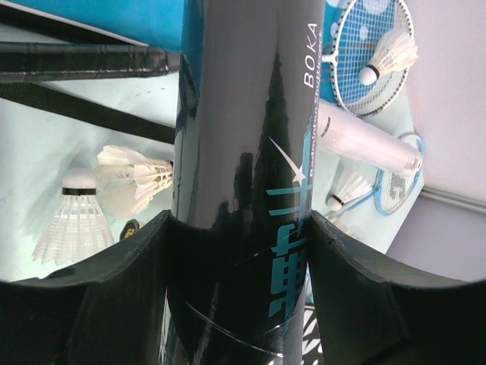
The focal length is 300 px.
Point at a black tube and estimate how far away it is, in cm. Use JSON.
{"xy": [250, 76], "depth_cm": 11.0}
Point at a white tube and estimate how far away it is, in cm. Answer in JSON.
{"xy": [345, 134], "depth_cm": 40.6}
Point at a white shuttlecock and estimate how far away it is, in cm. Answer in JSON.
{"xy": [77, 233], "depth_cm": 24.3}
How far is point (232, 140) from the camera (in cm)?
11.1
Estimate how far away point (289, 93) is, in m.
0.115
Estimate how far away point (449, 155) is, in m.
0.729
